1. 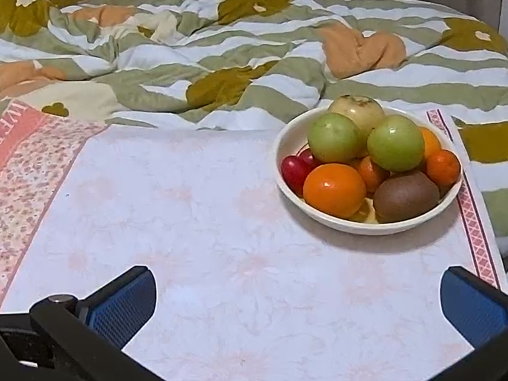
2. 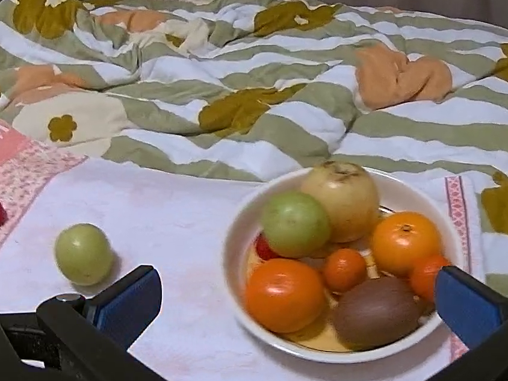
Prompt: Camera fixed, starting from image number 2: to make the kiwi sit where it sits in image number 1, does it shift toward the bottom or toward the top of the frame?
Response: toward the top

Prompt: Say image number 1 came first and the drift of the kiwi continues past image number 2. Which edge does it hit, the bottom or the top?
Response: the bottom

